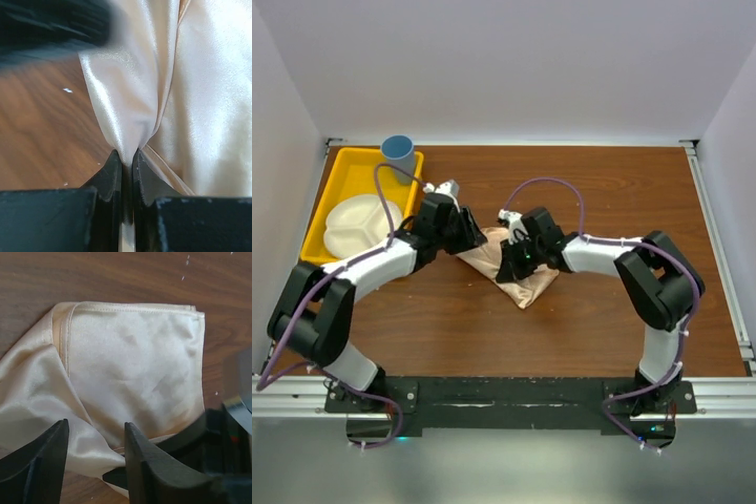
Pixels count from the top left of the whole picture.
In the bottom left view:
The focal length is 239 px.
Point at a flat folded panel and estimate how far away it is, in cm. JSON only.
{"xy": [135, 361], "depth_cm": 25.3}
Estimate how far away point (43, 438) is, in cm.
11.0
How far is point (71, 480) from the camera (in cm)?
22.9
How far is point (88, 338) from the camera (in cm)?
21.9
